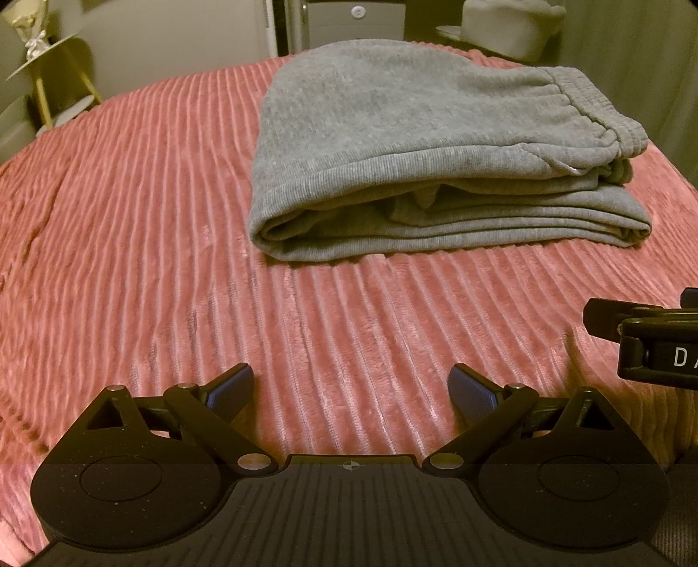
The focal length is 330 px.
[request] Give me the range from the camera to point (311, 282). (Unit: cm)
[reply] 19.8 centimeters from the camera.
[request] Tell me the distance between the camera and point (590, 135). (Unit: cm)
[reply] The depth is 21.1 centimeters.
[request] If I'm looking through this camera, how far away is point (289, 133) (cm)?
[reply] Its depth is about 24.0 centimeters.
